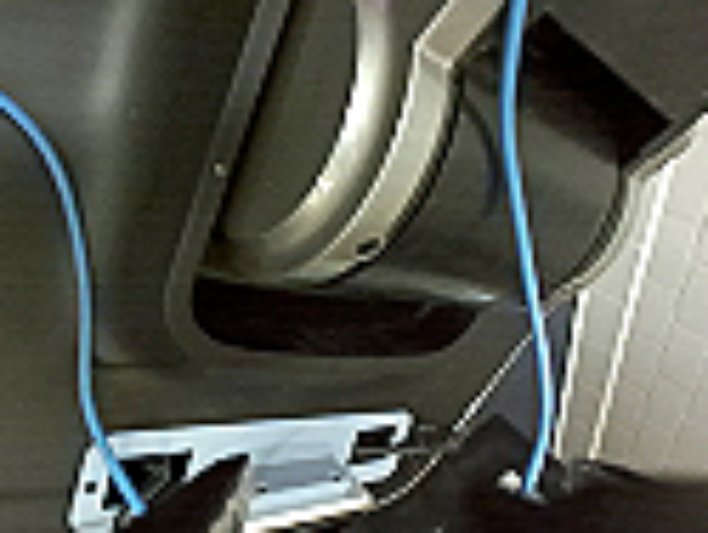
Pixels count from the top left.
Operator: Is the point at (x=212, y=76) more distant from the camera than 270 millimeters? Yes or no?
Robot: no
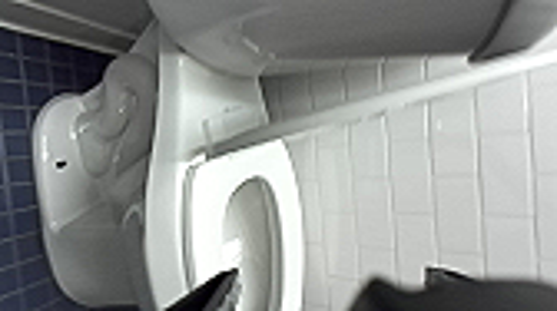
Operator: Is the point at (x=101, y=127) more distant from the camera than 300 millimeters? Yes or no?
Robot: yes
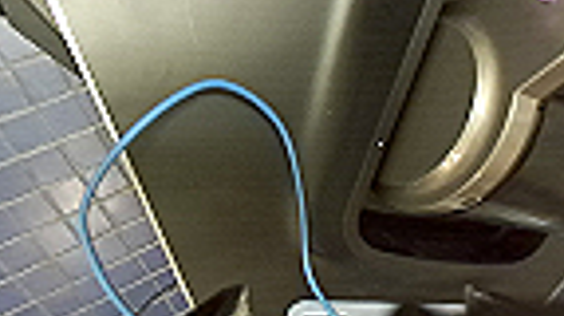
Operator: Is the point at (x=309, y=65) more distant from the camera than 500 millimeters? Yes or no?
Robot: no
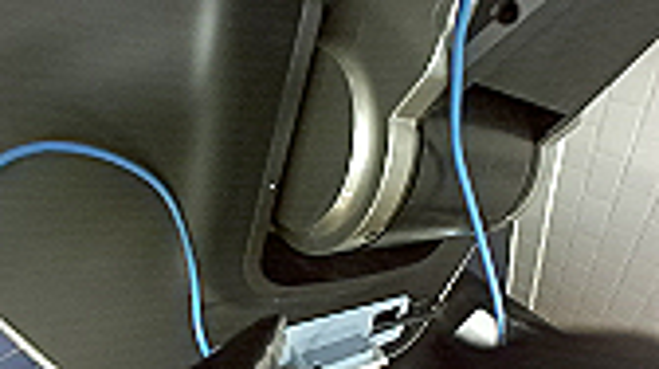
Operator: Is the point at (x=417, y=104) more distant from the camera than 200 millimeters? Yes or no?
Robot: no
